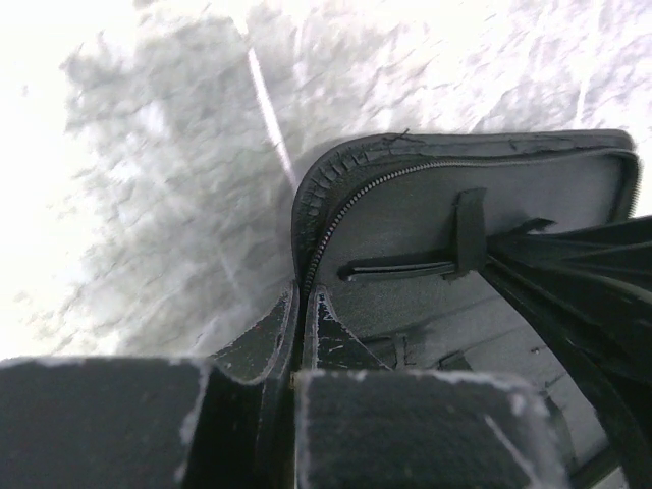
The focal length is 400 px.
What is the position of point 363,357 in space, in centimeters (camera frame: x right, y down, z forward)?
(0.8, 2.3, 8.2)

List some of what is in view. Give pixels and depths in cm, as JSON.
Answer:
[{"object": "zip case", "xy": [428, 214], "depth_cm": 18.0}]

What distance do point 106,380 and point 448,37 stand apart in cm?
18.8

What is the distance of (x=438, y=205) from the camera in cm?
18.1

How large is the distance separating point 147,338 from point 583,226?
0.744 feet

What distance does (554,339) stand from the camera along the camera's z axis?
0.436ft

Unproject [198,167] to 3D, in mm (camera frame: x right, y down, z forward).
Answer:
(-43, -27, 134)

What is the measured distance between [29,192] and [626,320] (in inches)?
6.54

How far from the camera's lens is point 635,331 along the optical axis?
3.86 inches

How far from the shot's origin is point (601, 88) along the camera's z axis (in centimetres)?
23.8

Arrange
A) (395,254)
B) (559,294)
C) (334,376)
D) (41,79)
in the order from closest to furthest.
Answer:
(334,376), (41,79), (559,294), (395,254)

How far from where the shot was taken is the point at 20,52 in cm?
10.5

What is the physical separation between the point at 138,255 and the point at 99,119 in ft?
0.14

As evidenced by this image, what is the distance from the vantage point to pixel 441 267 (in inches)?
7.30

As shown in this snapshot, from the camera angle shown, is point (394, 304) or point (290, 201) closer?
point (290, 201)

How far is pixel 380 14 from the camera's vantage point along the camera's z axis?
0.507 feet

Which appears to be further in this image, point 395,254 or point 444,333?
point 444,333

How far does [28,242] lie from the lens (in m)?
0.12
